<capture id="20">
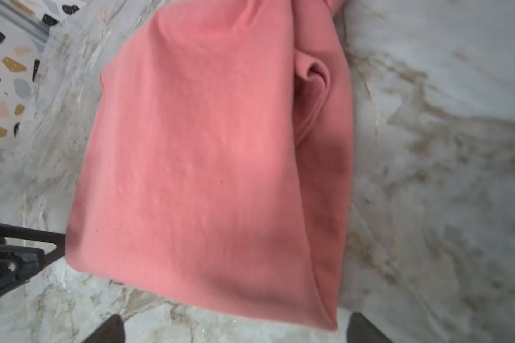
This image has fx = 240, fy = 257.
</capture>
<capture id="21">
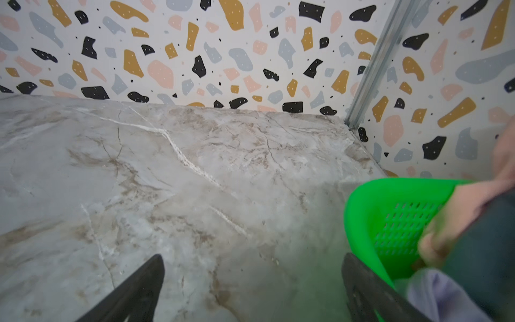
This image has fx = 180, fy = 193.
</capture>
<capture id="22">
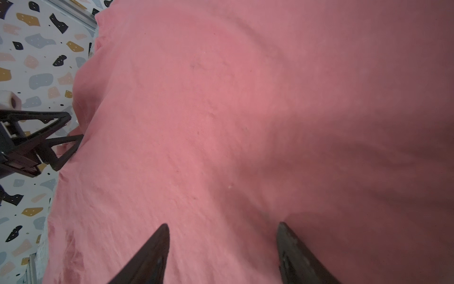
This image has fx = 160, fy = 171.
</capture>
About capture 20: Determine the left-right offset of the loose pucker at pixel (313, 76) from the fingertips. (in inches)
1.7 inches right
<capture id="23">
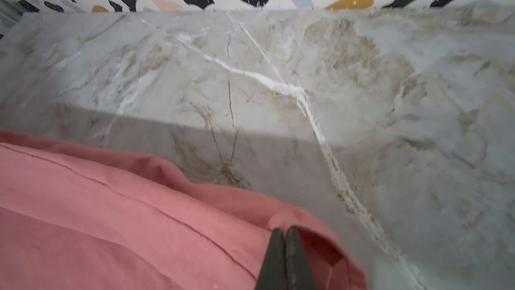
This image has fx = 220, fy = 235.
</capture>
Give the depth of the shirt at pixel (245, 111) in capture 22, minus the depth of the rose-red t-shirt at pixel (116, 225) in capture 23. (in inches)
-2.2 inches
